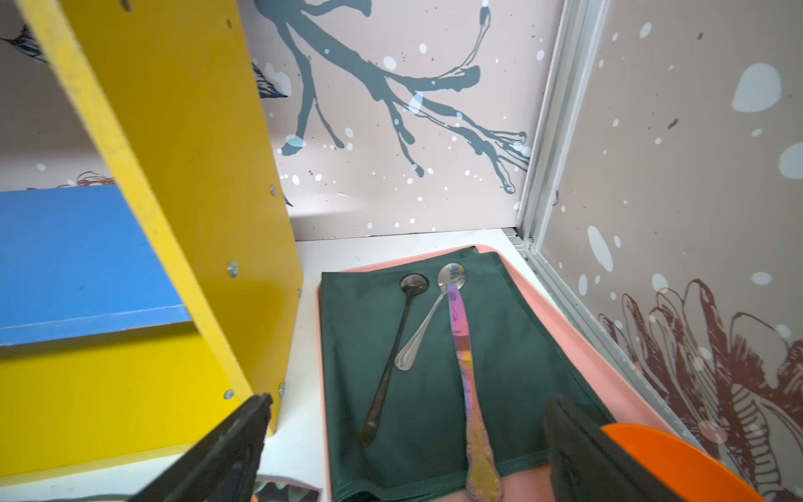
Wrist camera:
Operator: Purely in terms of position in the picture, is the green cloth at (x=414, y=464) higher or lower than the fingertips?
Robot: lower
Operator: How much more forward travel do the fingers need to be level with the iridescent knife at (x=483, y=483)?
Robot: 1.9 in
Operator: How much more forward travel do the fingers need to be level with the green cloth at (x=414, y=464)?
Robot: 2.4 in
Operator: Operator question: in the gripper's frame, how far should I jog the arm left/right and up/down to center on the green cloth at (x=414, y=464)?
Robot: right 0.3 in, down 5.7 in
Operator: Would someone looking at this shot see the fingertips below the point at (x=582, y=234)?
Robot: yes
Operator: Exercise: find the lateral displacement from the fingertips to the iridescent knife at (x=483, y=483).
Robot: right 2.2 in
